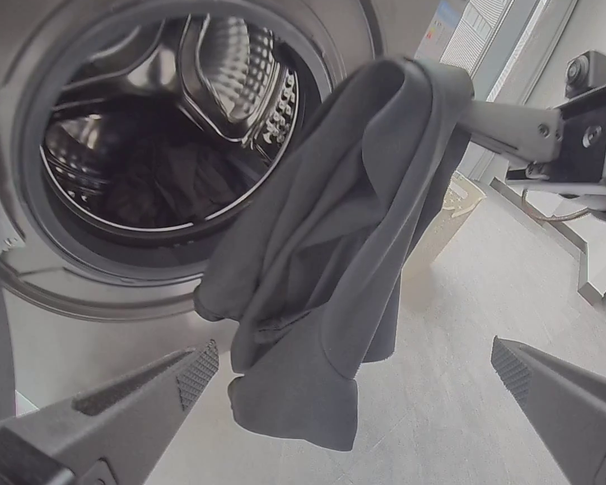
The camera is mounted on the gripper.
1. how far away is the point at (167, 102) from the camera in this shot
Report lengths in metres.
I'd estimate 0.463 metres.
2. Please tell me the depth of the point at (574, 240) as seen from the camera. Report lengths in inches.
73.9 inches.
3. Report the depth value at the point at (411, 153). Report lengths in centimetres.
Maybe 11.7 centimetres.
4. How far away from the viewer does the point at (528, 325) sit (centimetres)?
About 97.3 centimetres.
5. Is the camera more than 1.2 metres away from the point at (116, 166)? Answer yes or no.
No.
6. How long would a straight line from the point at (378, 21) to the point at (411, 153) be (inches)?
They're about 8.7 inches apart.
